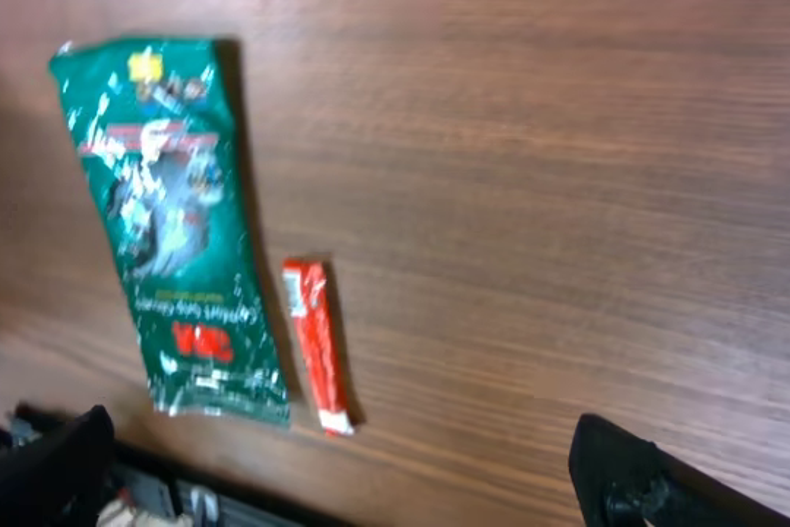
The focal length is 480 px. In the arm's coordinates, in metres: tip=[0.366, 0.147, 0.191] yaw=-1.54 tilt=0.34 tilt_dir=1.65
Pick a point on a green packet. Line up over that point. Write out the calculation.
Green packet: at (144, 92)
Going straight down, the gripper lands at: (463, 179)
Error right in the picture ≈ -0.199 m
Error up in the picture ≈ 0.039 m
Picture right, in the arm's axes = (cos(yaw), sin(yaw)) = (cos(-1.54), sin(-1.54)) = (0.031, -1.000)
Picture up, in the arm's axes = (-sin(yaw), cos(yaw)) = (1.000, 0.031)
Move = error right × picture right + error up × picture up = -0.199 × (0.031, -1.000) + 0.039 × (1.000, 0.031) = (0.033, 0.200) m
Target = tip + move = (0.366, 0.147) + (0.033, 0.200) = (0.399, 0.347) m
Distance to move = √(0.033² + 0.200²) = 0.203 m
Lined up already (within 0.02 m)? 0.203 ≥ 0.02, so no
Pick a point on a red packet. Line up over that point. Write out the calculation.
Red packet: at (303, 273)
Going straight down, the gripper lands at: (463, 179)
Error right in the picture ≈ -0.098 m
Error up in the picture ≈ -0.075 m
Picture right, in the arm's axes = (cos(yaw), sin(yaw)) = (cos(-1.54), sin(-1.54)) = (0.031, -1.000)
Picture up, in the arm's axes = (-sin(yaw), cos(yaw)) = (1.000, 0.031)
Move = error right × picture right + error up × picture up = -0.098 × (0.031, -1.000) + (-0.075) × (1.000, 0.031) = (-0.078, 0.096) m
Target = tip + move = (0.366, 0.147) + (-0.078, 0.096) = (0.288, 0.243) m
Distance to move = √((-0.078)² + 0.096²) = 0.124 m
Lined up already (within 0.02 m)? 0.124 ≥ 0.02, so no
